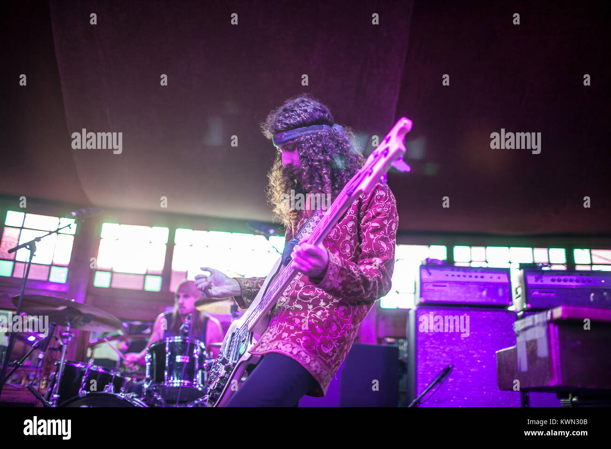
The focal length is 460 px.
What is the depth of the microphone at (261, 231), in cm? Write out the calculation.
Opposite edges: (247, 223), (275, 235)
True size across the view ≈ 35.3 cm
Size in the image = √((275 - 247)² + (235 - 223)²) = 30 px
Depth = focal length × true size / size in the image = 460 × 35.3 / 30 = 541.3 cm
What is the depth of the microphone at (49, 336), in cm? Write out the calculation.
Opposite edges: (54, 323), (41, 350)
True size across the view ≈ 28.1 cm
Size in the image = √((54 - 41)² + (350 - 323)²) = 30 px
Depth = focal length × true size / size in the image = 460 × 28.1 / 30 = 430.9 cm
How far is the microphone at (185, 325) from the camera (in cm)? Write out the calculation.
Opposite edges: (189, 313), (184, 337)
True size across the view ≈ 27.4 cm
Size in the image = √((189 - 184)² + (337 - 313)²) = 25 px
Depth = focal length × true size / size in the image = 460 × 27.4 / 25 = 504.2 cm
